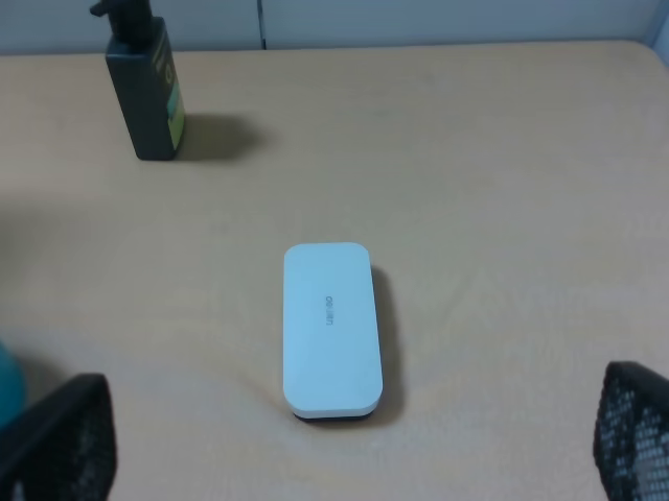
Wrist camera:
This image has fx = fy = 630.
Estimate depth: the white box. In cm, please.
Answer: 38.5 cm or so.
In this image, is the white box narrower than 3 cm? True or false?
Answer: False.
